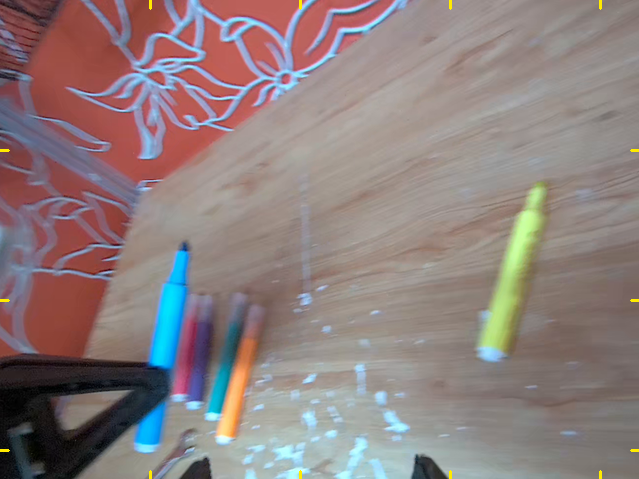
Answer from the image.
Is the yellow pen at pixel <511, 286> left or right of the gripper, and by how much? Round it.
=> 13 cm to the right
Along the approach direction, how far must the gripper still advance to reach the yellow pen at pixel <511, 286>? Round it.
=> approximately 13 cm
